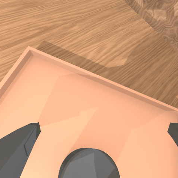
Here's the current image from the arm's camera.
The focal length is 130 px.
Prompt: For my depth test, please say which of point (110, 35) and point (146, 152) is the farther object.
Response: point (110, 35)

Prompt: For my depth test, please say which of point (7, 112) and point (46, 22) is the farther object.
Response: point (46, 22)

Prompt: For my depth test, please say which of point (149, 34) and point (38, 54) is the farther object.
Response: point (149, 34)

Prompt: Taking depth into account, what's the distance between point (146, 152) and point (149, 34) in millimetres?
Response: 185 mm

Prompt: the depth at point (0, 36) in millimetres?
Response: 142 mm

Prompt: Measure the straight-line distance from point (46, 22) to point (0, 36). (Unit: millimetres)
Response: 56 mm

